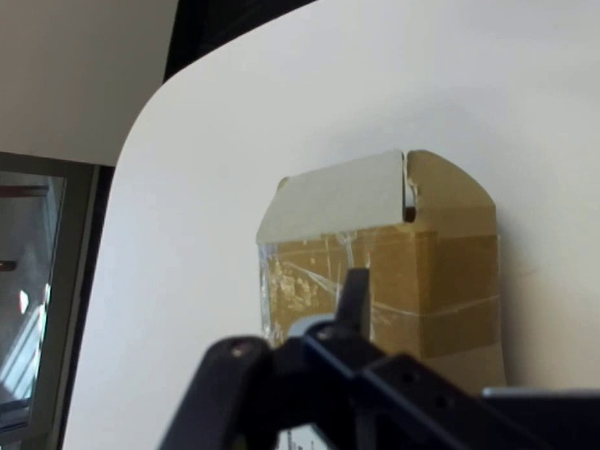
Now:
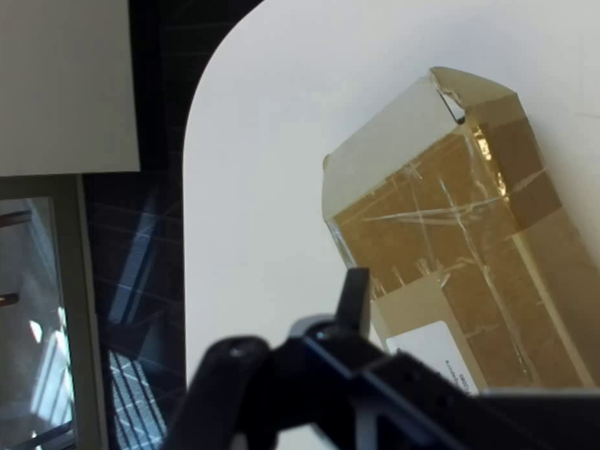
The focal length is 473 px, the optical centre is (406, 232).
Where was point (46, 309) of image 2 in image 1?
[36, 283]
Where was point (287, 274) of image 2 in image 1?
[166, 312]
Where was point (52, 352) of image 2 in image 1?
[32, 325]
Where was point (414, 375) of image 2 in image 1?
on the gripper
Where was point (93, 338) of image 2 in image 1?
[71, 320]
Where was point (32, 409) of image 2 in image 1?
[0, 377]
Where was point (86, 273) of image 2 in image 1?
[80, 257]
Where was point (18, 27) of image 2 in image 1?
[64, 23]
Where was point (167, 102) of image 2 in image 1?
hidden
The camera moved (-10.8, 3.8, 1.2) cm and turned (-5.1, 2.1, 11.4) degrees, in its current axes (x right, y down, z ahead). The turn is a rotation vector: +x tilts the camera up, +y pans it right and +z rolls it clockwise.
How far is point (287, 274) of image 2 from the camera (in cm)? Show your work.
In image 1: (166, 312)
Lens distortion: small
With the camera's turn undone = (166, 312) rotated by (5.1, -2.1, -11.4) degrees = (164, 318)
Disparity in x = 164 - 287 = -123 px
Pixels from centre = 164 - 406 = -242 px
Depth = (focal length * move right - pixels from centre * move ahead) / disparity = (473 * (-10.8) - (-242) * 1.2) / (-123) = (-5108.4 - (-290.4)) / (-123) = -4818 / (-123) = 39.2 cm
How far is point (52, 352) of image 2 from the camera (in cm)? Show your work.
In image 1: (32, 325)
Lens distortion: small
With the camera's turn undone = (32, 325) rotated by (5.1, -2.1, -11.4) degrees = (33, 358)
Disparity in x = 33 - 52 = -19 px
Pixels from centre = 33 - 406 = -373 px
Depth = (focal length * move right - pixels from centre * move ahead) / disparity = (473 * (-10.8) - (-373) * 1.2) / (-19) = (-5108.4 - (-447.6)) / (-19) = -4660.8 / (-19) = 245.3 cm
